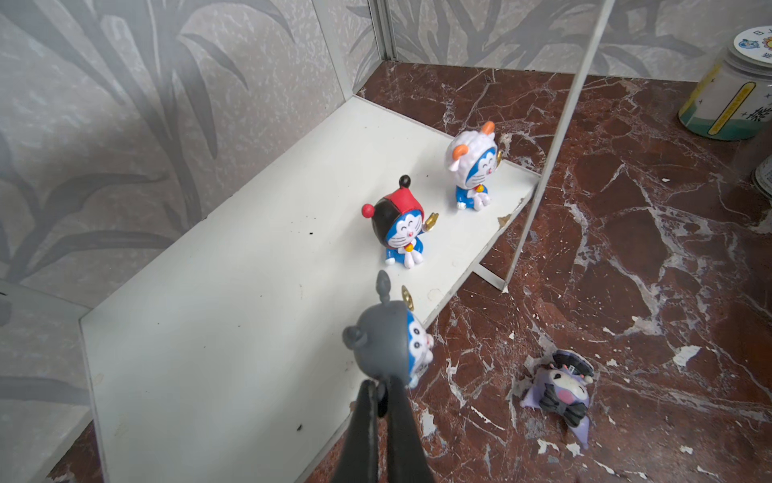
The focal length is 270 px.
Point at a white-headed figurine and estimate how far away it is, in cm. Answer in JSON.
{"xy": [473, 158], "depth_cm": 14.7}
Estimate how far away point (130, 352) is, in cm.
18.1
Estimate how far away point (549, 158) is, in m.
0.153
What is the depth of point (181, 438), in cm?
14.7
